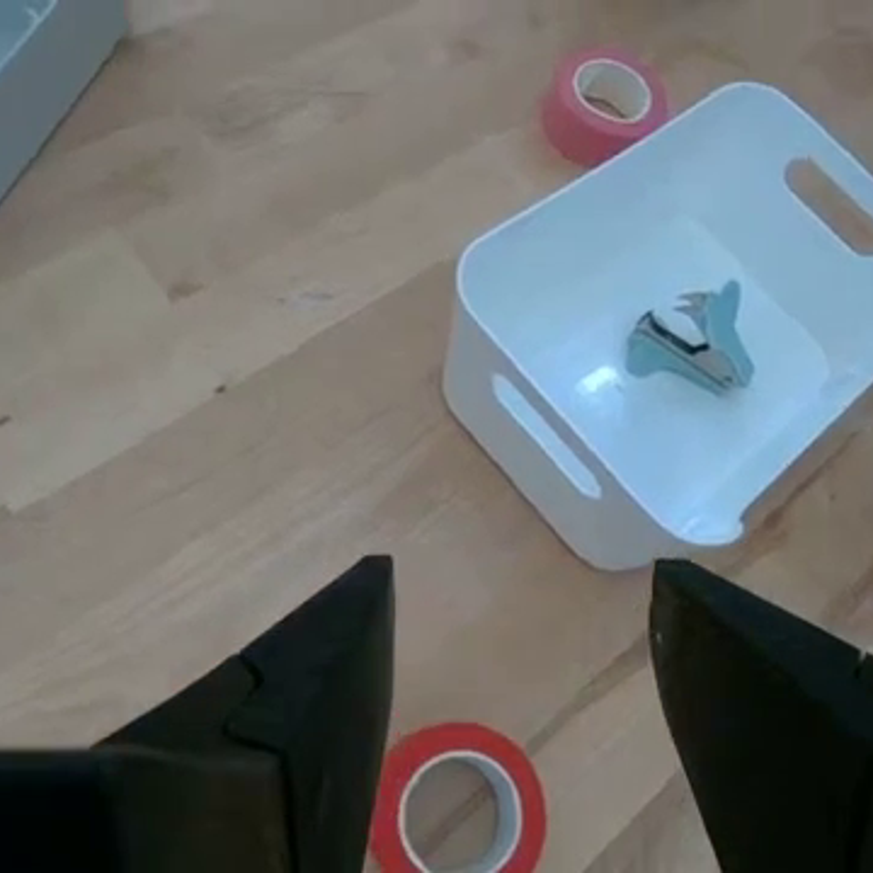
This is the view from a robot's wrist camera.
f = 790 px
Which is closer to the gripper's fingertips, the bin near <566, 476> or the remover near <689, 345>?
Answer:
bin
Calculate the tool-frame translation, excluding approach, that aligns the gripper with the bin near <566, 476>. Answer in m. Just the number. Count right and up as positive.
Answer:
[+0.034, -0.055]
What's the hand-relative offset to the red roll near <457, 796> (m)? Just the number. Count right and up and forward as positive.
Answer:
[-0.006, -0.164, +0.130]
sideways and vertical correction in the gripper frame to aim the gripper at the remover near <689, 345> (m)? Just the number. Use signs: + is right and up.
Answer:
[+0.101, -0.025]
